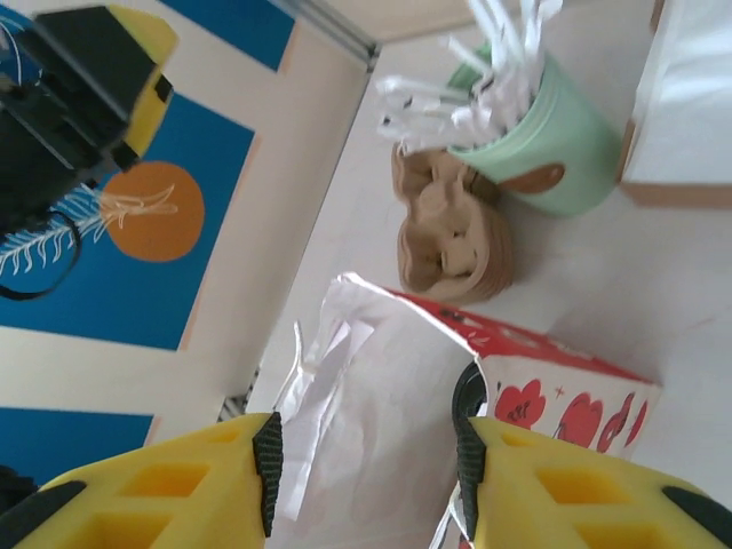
depth at point x=666, y=307: 36.7 cm.
sensor-to-point x=89, y=326 distance: 70.3 cm.
point x=494, y=90 observed depth: 28.4 cm.
